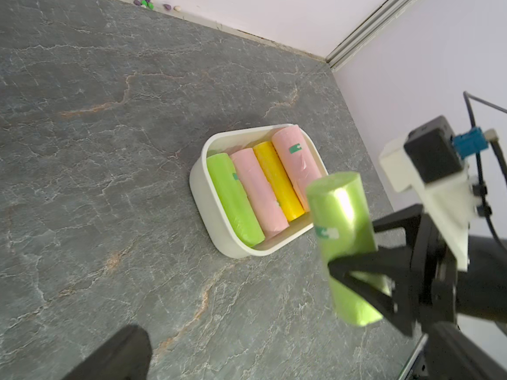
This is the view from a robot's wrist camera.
What is the fingertip distance to the yellow roll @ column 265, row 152?
A. 22.3cm
B. 37.3cm
B
At what distance from the camera does the white storage box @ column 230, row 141 appear?
A. 41.4cm
B. 24.2cm
A
Does the white storage box lie left or right of the jaws?
A. right
B. left
B
